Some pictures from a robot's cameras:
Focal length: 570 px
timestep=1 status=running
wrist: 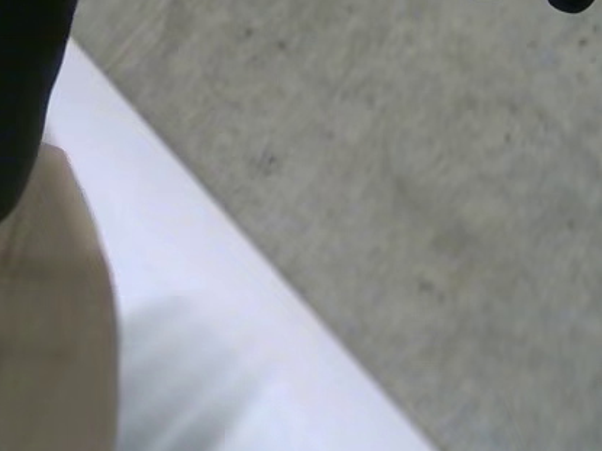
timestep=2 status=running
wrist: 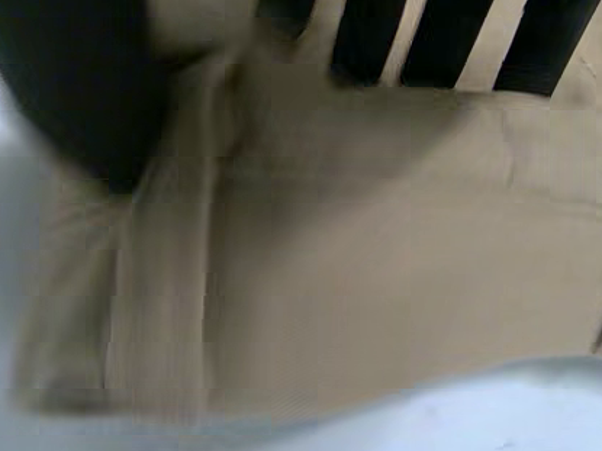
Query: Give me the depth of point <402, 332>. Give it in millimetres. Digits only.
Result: 144
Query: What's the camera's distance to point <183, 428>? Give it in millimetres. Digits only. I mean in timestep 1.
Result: 345
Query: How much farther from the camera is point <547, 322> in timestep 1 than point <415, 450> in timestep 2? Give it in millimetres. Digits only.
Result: 378
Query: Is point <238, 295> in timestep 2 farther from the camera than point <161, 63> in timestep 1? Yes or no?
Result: no
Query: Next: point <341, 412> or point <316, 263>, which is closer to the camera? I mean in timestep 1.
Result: point <341, 412>
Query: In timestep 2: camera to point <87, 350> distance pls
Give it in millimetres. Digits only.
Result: 134
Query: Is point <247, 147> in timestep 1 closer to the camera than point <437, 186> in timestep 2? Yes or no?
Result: no
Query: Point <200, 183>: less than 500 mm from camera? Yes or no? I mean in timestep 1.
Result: no
